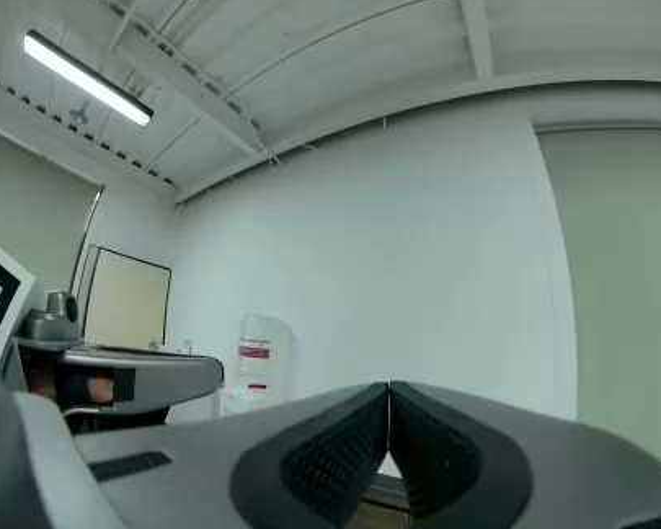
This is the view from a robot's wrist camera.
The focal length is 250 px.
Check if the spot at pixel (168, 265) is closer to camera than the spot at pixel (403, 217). No.
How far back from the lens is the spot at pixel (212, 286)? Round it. Close to 2.4 meters.
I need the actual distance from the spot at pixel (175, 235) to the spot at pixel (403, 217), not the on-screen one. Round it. Straight line: 3.5 meters.
